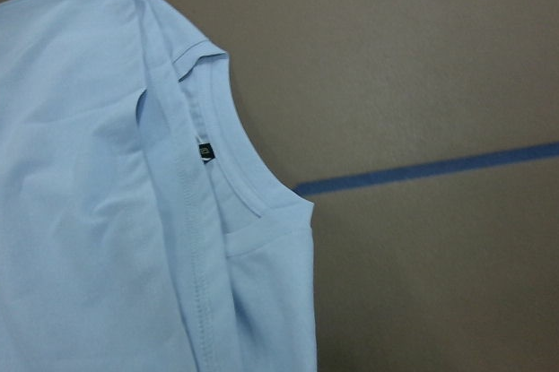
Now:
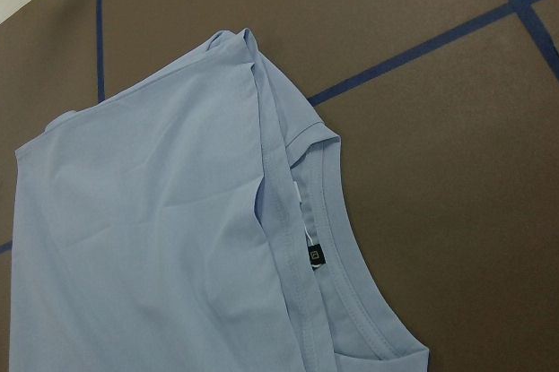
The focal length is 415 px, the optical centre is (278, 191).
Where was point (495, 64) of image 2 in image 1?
out of view
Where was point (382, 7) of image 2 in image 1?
[536, 77]
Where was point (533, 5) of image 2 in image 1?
out of view
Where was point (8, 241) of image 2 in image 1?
out of view
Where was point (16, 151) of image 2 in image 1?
out of view
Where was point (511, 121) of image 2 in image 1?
out of view
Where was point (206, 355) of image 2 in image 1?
out of view
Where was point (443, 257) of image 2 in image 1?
out of view
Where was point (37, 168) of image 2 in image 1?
out of view
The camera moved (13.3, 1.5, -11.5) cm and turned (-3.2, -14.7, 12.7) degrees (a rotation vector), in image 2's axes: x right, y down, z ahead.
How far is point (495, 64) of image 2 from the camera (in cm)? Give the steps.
Same point in image 1: out of view, so can't triangulate
Depth by eye: about 28.4 cm
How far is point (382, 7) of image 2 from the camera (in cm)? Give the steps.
Same point in image 1: (536, 77)
Lens distortion: small
With the camera's turn undone = (536, 77) rotated by (3.2, 14.7, -12.7) degrees = (678, -59)
Parallax in x = 678 - 382 = 296 px
Pixels from centre = 678 - 278 = 400 px
Depth = (focal length * move right - pixels from centre * move ahead) / parallax = (415 * 13.3 - 400 * (-11.5)) / 296 = (5519.5 - (-4600)) / 296 = 10119.5 / 296 = 34.2 cm
